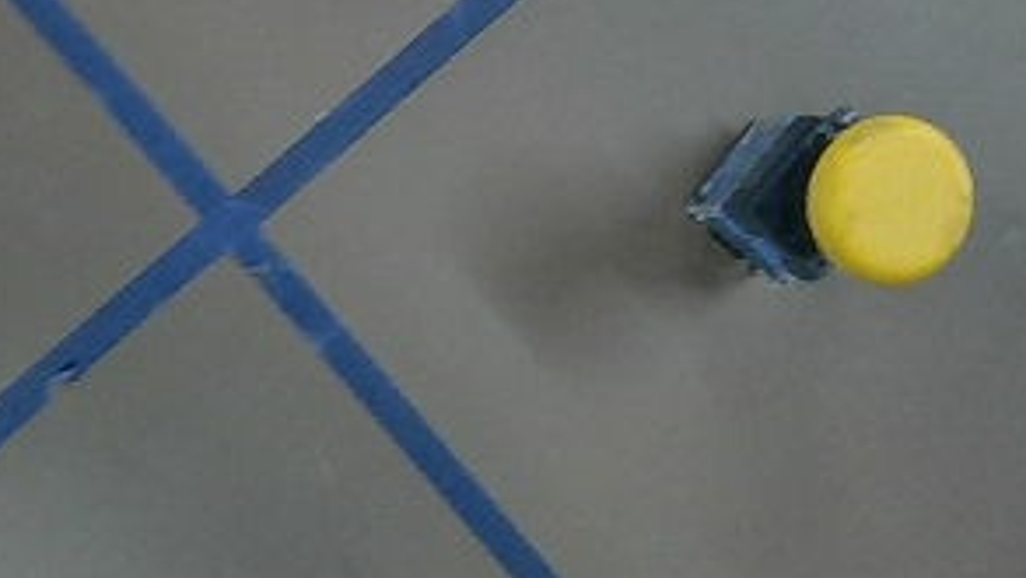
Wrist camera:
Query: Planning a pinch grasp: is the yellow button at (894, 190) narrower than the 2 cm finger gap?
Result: No.
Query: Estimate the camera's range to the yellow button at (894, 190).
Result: 36 cm.
